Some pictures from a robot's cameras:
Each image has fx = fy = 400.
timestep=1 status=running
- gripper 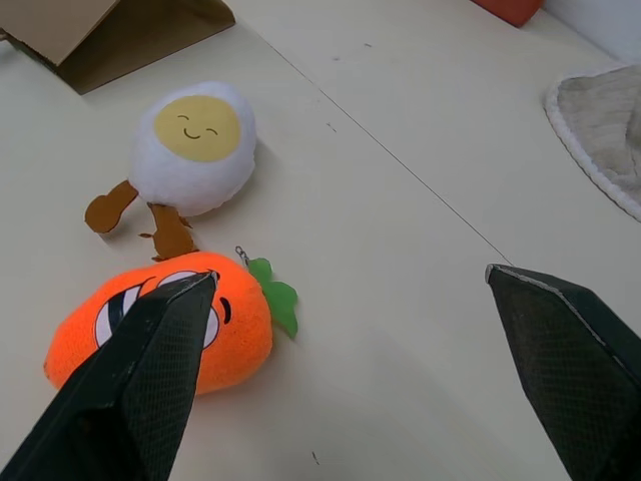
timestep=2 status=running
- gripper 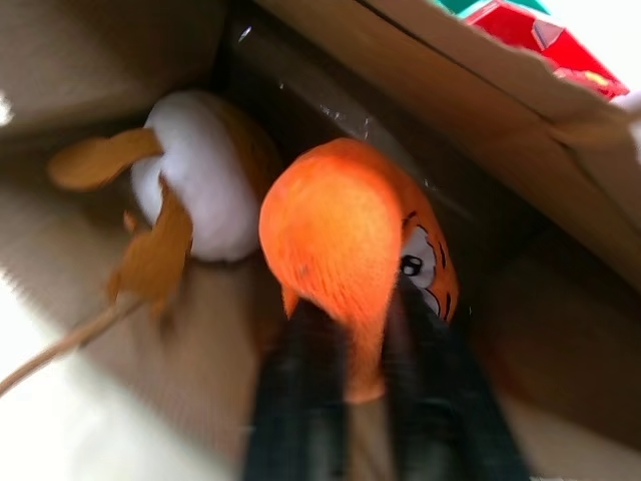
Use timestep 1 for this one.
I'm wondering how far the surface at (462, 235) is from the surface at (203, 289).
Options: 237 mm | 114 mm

237 mm

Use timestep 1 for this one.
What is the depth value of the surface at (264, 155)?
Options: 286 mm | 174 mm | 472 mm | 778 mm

286 mm

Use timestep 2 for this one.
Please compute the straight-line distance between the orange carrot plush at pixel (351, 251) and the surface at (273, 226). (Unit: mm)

19 mm.

